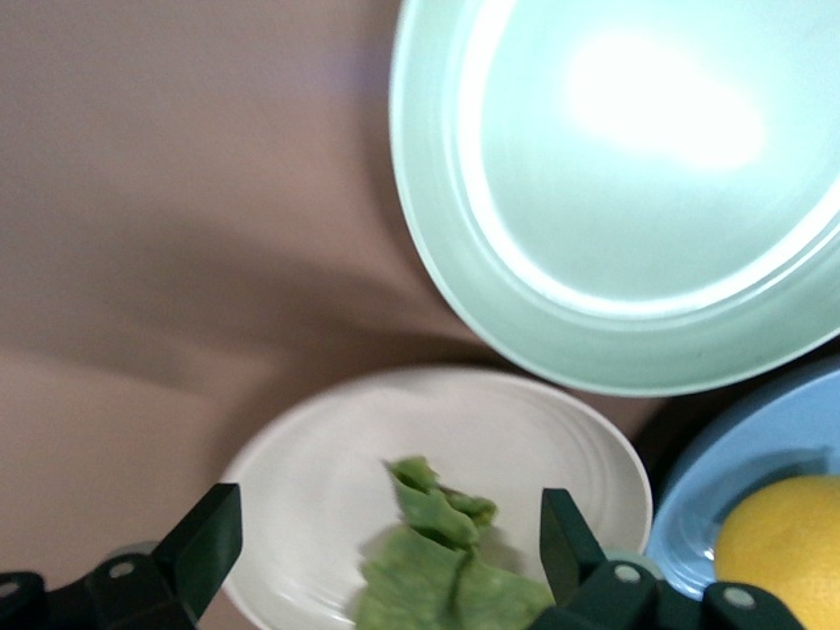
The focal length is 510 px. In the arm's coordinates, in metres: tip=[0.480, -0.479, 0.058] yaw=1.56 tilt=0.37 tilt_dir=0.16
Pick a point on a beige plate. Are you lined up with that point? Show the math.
Beige plate: pixel (315, 487)
Going straight down, the gripper lands at: (390, 414)
Offset right in the image: about -0.036 m
Offset up in the image: about -0.040 m
Image right, in the arm's axes = (cos(yaw), sin(yaw)) = (cos(1.56), sin(1.56)) = (0.011, 1.000)
Image up, in the arm's axes = (-sin(yaw), cos(yaw)) = (-1.000, 0.011)
Move = offset right * image right + offset up * image up = -0.036 * (0.011, 1.000) + (-0.040) * (-1.000, 0.011) = (0.040, -0.036) m
New position = tip + move = (0.480, -0.479) + (0.040, -0.036) = (0.520, -0.515) m
Length of the move = sqrt(0.040^2 + (-0.036)^2) = 0.054 m
Lined up (within 0.02 m)? 0.054 >= 0.02, so no
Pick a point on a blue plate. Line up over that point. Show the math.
Blue plate: pixel (735, 460)
Going straight down, the gripper lands at: (390, 414)
Offset right in the image: about 0.156 m
Offset up in the image: about -0.033 m
Image right, in the arm's axes = (cos(yaw), sin(yaw)) = (cos(1.56), sin(1.56)) = (0.011, 1.000)
Image up, in the arm's axes = (-sin(yaw), cos(yaw)) = (-1.000, 0.011)
Move = offset right * image right + offset up * image up = 0.156 * (0.011, 1.000) + (-0.033) * (-1.000, 0.011) = (0.035, 0.156) m
New position = tip + move = (0.480, -0.479) + (0.035, 0.156) = (0.515, -0.323) m
Length of the move = sqrt(0.035^2 + 0.156^2) = 0.160 m
Already lined up (within 0.02 m)? 0.160 >= 0.02, so no
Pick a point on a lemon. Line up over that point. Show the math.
Lemon: pixel (781, 545)
Going straight down, the gripper lands at: (390, 414)
Offset right in the image: about 0.171 m
Offset up in the image: about -0.064 m
Image right, in the arm's axes = (cos(yaw), sin(yaw)) = (cos(1.56), sin(1.56)) = (0.011, 1.000)
Image up, in the arm's axes = (-sin(yaw), cos(yaw)) = (-1.000, 0.011)
Move = offset right * image right + offset up * image up = 0.171 * (0.011, 1.000) + (-0.064) * (-1.000, 0.011) = (0.066, 0.170) m
New position = tip + move = (0.480, -0.479) + (0.066, 0.170) = (0.546, -0.309) m
Length of the move = sqrt(0.066^2 + 0.170^2) = 0.182 m
Already lined up (within 0.02 m)? 0.182 >= 0.02, so no
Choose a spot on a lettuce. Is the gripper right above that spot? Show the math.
Lettuce: pixel (440, 565)
Going straight down, the gripper lands at: (390, 414)
Offset right in the image: about 0.019 m
Offset up in the image: about -0.076 m
Image right, in the arm's axes = (cos(yaw), sin(yaw)) = (cos(1.56), sin(1.56)) = (0.011, 1.000)
Image up, in the arm's axes = (-sin(yaw), cos(yaw)) = (-1.000, 0.011)
Move = offset right * image right + offset up * image up = 0.019 * (0.011, 1.000) + (-0.076) * (-1.000, 0.011) = (0.076, 0.018) m
New position = tip + move = (0.480, -0.479) + (0.076, 0.018) = (0.556, -0.461) m
Length of the move = sqrt(0.076^2 + 0.018^2) = 0.078 m
Lined up (within 0.02 m)? 0.078 >= 0.02, so no
